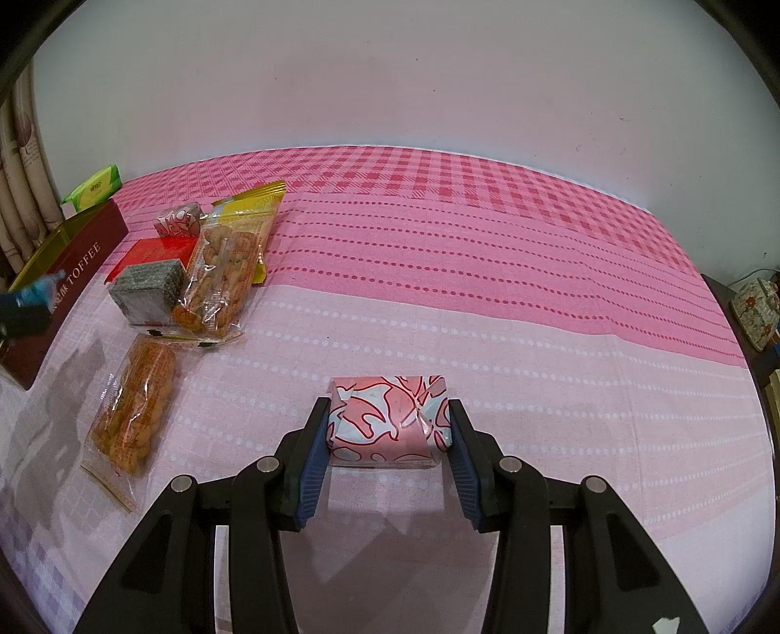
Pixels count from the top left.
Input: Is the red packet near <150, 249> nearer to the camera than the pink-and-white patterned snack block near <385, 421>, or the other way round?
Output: The pink-and-white patterned snack block
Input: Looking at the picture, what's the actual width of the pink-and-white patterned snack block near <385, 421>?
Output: 43mm
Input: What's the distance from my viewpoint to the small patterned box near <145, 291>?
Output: 131mm
